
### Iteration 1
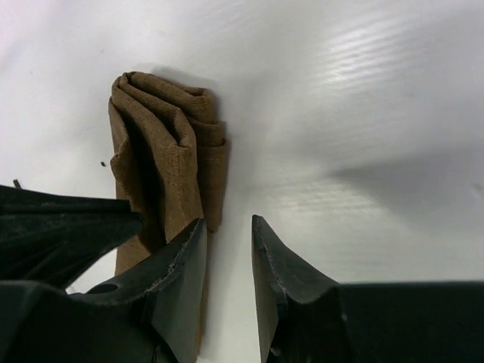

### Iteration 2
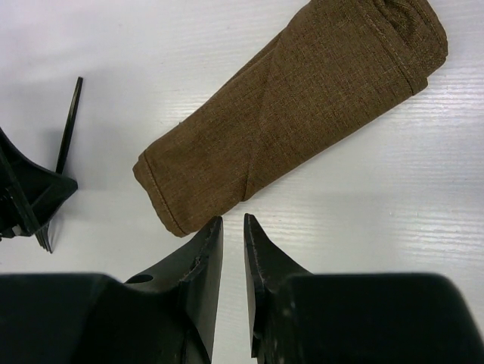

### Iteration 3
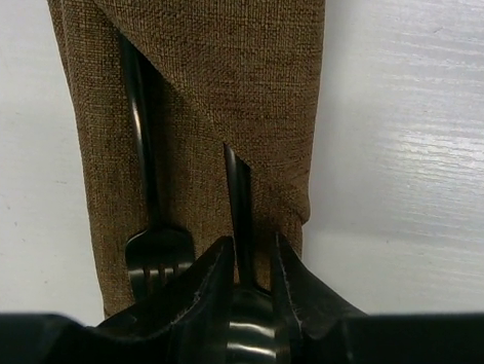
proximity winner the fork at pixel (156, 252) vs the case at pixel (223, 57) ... the case
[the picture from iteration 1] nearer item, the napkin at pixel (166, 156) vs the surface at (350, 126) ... the surface at (350, 126)
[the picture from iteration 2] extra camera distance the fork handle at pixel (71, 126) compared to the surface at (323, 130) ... 10.9 cm
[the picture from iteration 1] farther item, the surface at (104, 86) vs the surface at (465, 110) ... the surface at (104, 86)
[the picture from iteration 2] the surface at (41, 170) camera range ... 27.4 cm
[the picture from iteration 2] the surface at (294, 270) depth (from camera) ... 8.1 cm
